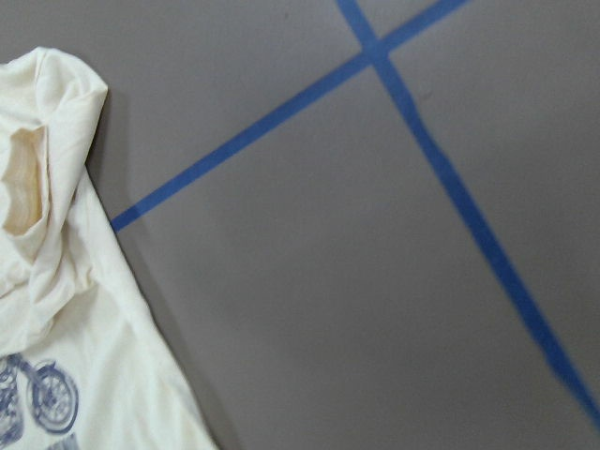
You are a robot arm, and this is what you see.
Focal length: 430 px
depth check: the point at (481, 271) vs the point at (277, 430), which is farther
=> the point at (277, 430)
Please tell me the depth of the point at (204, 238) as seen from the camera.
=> 11.0 inches
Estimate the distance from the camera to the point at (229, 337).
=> 10.7 inches
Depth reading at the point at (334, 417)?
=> 9.8 inches
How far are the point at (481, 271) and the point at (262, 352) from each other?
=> 5.3 inches
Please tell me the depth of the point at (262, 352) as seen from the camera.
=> 10.4 inches
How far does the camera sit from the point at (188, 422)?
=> 11.0 inches
